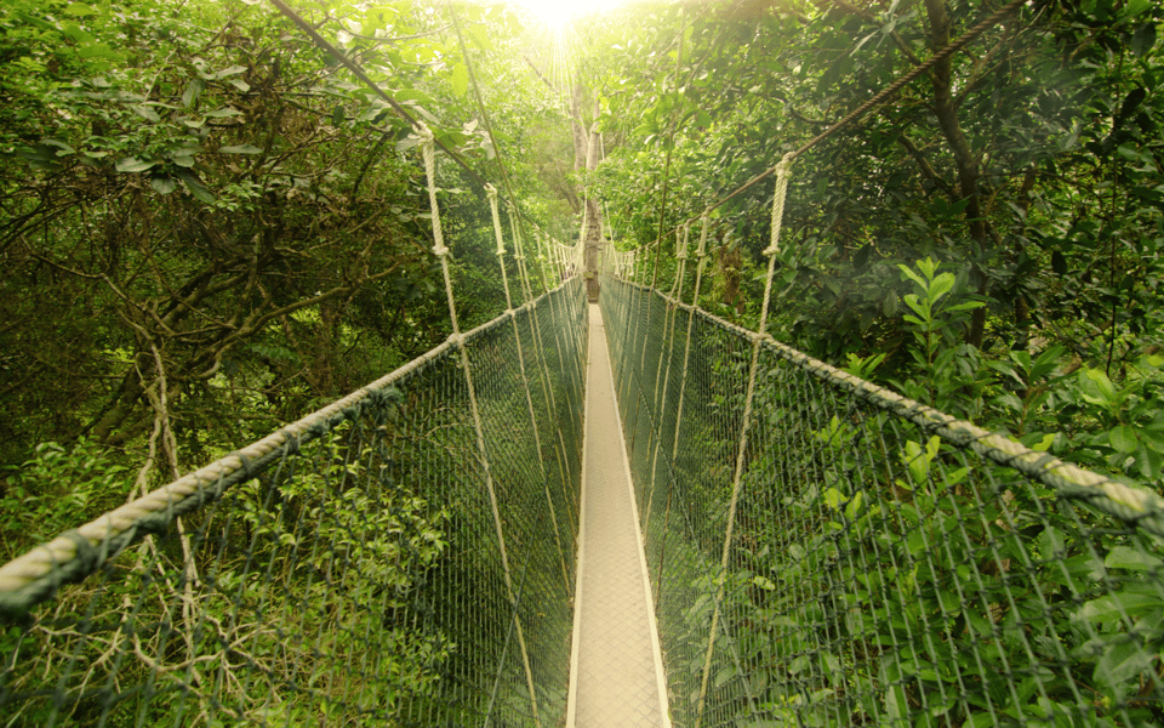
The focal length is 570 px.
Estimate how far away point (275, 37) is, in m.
3.385
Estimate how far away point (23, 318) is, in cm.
361.5
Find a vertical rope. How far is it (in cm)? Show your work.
Location: (525, 377)
Endpoints: (489, 185), (569, 589)
Size in pixels = √((569 − 489)² + (589 − 185)²) = 412 px
True size ≈ 234.6 cm
Depth = focal length × true size ÷ size in pixels = 570 × 234.6 ÷ 412 = 324.6 cm
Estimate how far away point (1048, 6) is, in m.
2.658
